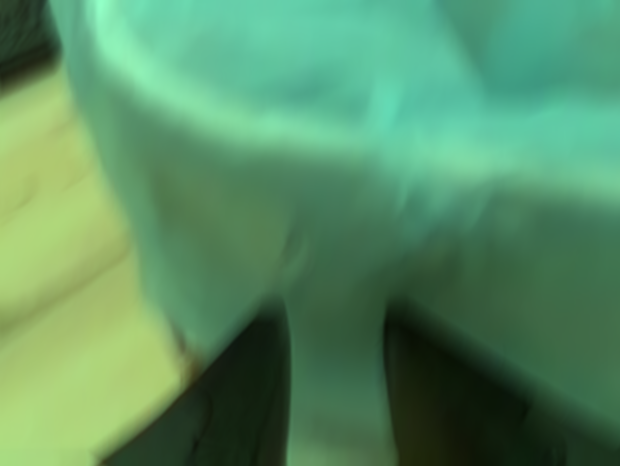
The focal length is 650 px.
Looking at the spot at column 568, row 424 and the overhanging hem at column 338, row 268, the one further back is the overhanging hem at column 338, row 268.
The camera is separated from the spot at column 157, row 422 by 66 mm.
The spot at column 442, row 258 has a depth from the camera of 100 mm.
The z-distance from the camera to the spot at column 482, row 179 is 92 mm.
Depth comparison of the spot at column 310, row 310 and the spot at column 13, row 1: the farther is the spot at column 13, row 1.
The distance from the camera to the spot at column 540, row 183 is 93 mm.
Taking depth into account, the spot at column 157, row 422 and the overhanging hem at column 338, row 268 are 45 mm apart.
